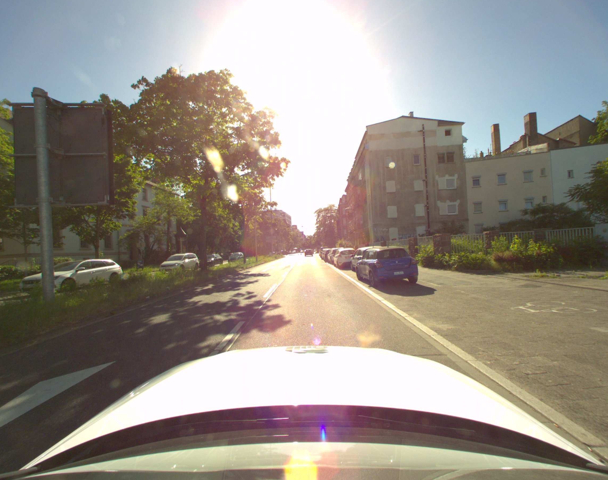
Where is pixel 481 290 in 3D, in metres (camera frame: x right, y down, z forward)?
(5.18, 1.46, 7.54)

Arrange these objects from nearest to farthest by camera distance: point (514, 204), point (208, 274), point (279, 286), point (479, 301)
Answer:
point (479, 301) < point (279, 286) < point (208, 274) < point (514, 204)

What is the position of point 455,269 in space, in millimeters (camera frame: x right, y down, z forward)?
(7216, 1383, 12320)

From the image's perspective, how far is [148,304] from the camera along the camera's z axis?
7539 millimetres

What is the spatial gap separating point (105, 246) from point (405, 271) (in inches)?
1544

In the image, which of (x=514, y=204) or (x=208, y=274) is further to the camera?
(x=514, y=204)

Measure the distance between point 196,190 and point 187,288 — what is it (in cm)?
627

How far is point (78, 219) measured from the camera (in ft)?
66.4

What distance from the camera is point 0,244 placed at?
84.2ft

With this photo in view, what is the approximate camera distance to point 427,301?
263 inches

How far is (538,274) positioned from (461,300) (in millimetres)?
5292

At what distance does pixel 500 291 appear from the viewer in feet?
23.6

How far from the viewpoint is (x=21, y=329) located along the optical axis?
4.57 metres

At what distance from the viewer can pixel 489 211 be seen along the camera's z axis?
36.2 metres

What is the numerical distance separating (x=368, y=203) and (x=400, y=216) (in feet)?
17.1

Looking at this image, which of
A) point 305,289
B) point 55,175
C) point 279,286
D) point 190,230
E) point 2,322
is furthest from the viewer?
point 190,230

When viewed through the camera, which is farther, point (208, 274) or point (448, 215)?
point (448, 215)

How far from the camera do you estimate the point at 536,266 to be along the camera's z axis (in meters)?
10.8

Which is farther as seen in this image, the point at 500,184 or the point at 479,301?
the point at 500,184

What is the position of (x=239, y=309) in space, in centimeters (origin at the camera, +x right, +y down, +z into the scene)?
(-167, 178, 665)

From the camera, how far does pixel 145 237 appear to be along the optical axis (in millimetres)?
34890

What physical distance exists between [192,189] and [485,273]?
1521 cm

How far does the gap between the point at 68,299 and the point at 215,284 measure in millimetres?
5608
